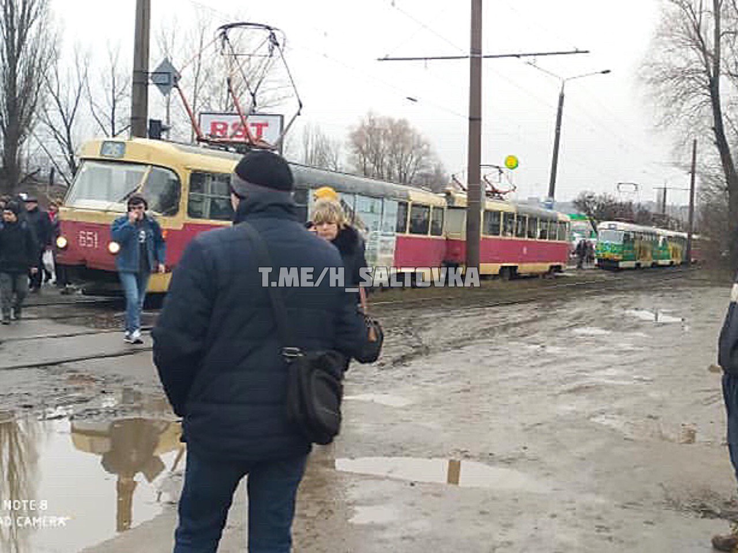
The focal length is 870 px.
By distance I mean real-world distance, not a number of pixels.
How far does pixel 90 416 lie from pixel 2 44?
92.8 ft

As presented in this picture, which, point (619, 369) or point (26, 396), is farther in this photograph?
point (619, 369)

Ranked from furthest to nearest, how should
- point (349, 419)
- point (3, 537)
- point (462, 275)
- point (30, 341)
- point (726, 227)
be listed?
point (726, 227)
point (462, 275)
point (30, 341)
point (349, 419)
point (3, 537)

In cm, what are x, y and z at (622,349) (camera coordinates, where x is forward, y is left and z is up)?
(1281, -375, -108)

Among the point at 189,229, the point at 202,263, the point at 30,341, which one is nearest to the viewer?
the point at 202,263

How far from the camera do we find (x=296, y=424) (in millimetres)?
3090

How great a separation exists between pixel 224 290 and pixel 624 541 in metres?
2.91

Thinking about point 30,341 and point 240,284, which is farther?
point 30,341

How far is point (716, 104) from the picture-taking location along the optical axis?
3709 cm

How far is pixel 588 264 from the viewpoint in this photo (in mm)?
56094

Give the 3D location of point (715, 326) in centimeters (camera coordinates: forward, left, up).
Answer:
(1656, -661, -96)

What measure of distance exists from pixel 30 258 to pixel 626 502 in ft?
28.6

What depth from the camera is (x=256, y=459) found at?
10.1 ft

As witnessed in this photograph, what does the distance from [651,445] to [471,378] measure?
3.07 metres

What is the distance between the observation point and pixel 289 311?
3.15 meters

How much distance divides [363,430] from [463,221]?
63.8ft

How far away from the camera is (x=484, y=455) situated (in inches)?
256

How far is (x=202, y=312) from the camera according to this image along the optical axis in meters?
3.03

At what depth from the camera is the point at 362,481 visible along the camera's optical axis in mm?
5676

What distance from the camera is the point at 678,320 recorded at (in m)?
17.9

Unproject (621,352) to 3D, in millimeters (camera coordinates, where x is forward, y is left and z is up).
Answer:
(12484, -3629, -1091)

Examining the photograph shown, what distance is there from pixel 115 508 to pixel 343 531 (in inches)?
52.2

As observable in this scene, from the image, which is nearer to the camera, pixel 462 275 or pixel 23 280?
pixel 23 280
